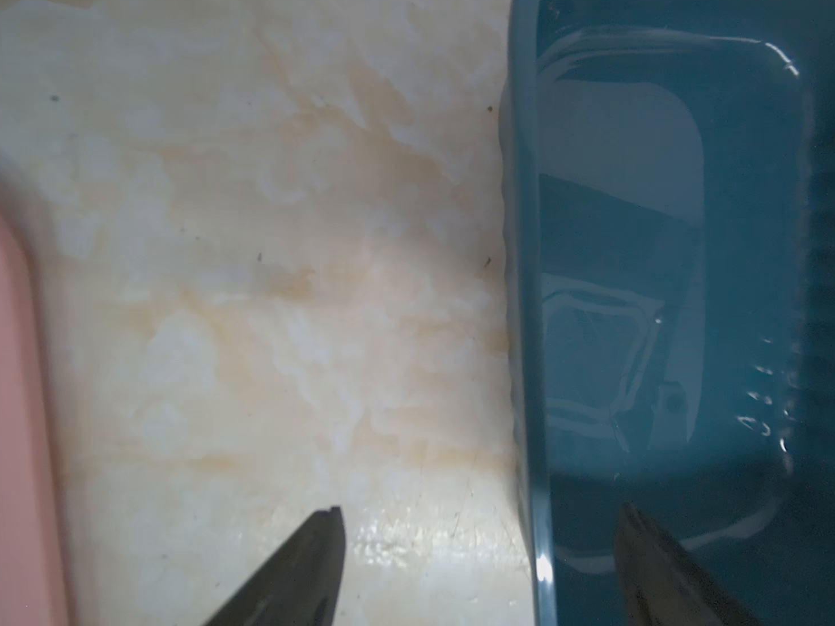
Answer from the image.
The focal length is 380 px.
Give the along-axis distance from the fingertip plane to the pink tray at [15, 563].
The gripper's remaining advance to be level with the pink tray is 0.7 inches.
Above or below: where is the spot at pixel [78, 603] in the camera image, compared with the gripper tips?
In the camera image, the spot at pixel [78, 603] is below the gripper tips.
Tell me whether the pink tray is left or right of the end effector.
To grasp the pink tray, the jaws have to slide left.
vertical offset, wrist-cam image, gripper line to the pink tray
On the wrist cam picture, the pink tray is away from where the fingers aim, vertically, by 2.0 inches down.
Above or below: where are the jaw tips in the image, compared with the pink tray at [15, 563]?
In the image, the jaw tips are above the pink tray at [15, 563].
